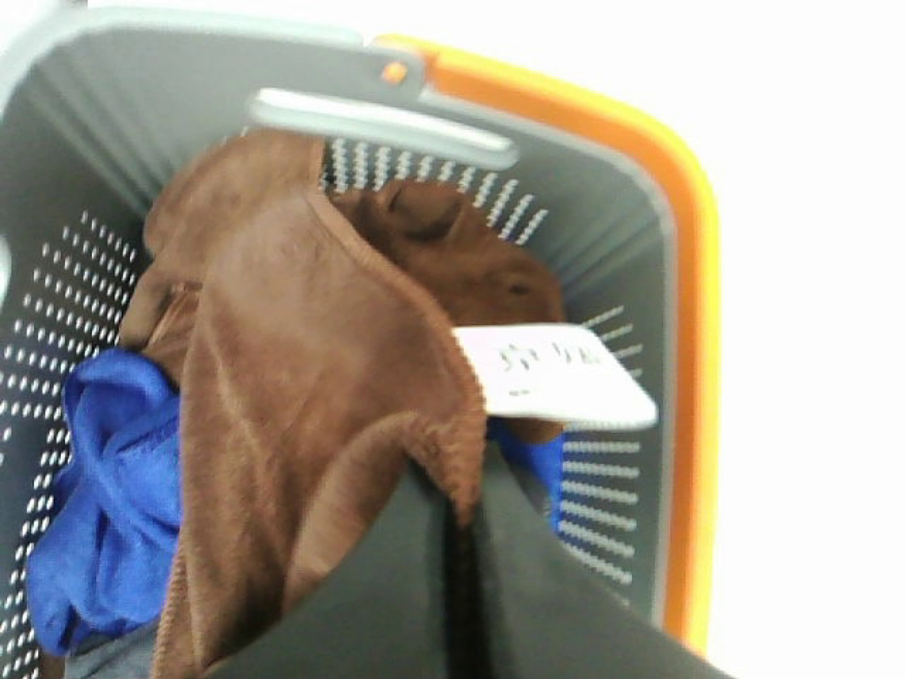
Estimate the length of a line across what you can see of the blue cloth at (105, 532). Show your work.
True size ~ 13.1 cm
Opposite edges: (82, 644), (143, 358)
Apparent size = sqrt((143 - 82)**2 + (644 - 358)**2) = 292 px
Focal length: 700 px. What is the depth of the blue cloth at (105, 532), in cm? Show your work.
Depth = focal length * true size / apparent size = 700 * 13.1 / 292 = 31.4 cm
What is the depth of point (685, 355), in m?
0.26
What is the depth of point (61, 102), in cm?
25.2
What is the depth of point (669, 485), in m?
0.26
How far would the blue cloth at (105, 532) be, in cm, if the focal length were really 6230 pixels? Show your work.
Depth = focal length * true size / apparent size = 6230 * 13.1 / 292 = 279.5 cm
